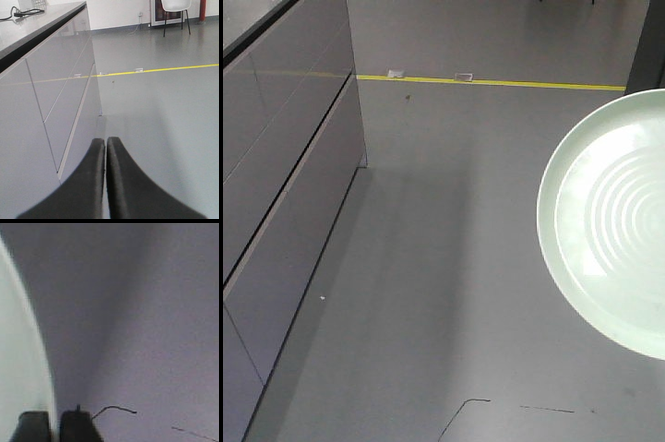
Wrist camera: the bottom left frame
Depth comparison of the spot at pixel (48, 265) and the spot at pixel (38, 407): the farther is the spot at pixel (48, 265).
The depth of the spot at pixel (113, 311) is 1.35 m.
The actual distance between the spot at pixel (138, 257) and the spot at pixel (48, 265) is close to 0.24 m.
